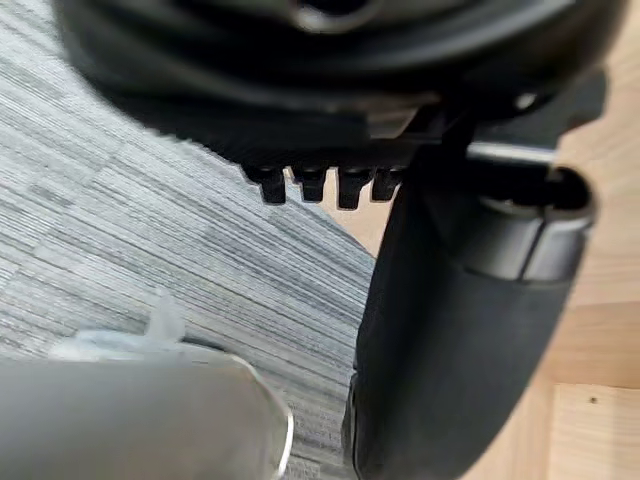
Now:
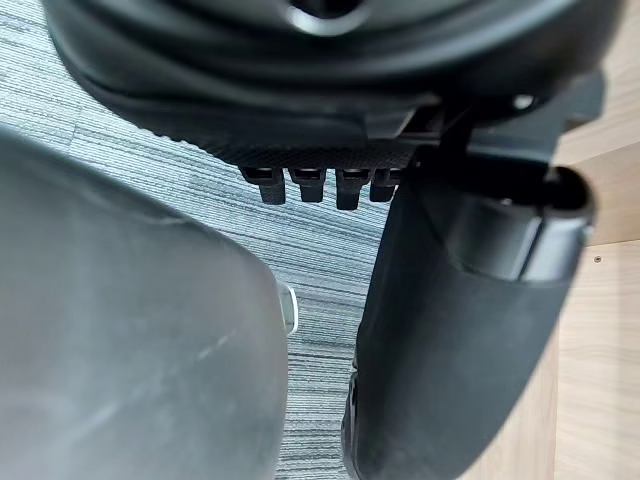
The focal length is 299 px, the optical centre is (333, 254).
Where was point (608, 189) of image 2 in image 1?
[617, 334]
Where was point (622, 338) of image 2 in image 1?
out of view
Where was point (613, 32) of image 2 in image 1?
on the gripper
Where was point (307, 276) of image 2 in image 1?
[296, 354]
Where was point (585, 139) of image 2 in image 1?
[603, 283]
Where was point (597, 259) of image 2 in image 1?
[596, 400]
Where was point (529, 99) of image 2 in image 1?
on the gripper
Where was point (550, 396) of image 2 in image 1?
out of view
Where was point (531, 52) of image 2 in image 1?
on the gripper
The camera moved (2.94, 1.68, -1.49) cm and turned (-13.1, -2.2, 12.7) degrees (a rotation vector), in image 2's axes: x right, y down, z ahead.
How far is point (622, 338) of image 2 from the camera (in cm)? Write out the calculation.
In image 1: out of view, so can't triangulate
Depth by eye ~ 50.6 cm
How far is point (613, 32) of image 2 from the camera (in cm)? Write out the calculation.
In image 1: it moves with the camera, so can't triangulate
Depth by eye ~ 4.3 cm
